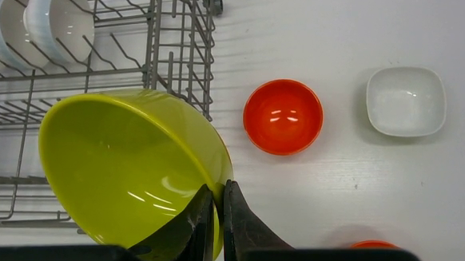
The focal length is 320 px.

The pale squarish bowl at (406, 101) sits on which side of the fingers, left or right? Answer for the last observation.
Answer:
right
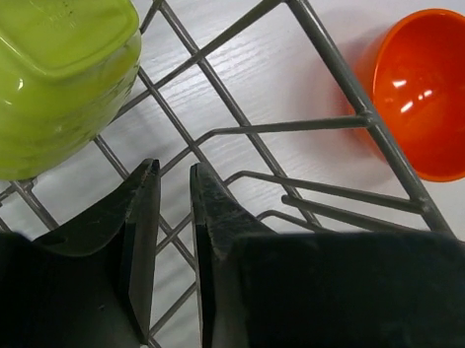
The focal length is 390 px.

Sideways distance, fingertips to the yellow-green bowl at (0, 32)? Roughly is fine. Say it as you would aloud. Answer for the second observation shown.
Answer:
left by five centimetres
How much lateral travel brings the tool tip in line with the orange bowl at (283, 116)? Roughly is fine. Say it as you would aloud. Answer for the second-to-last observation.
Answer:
right by eight centimetres
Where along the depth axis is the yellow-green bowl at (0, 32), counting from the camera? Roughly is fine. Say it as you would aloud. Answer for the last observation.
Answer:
twelve centimetres
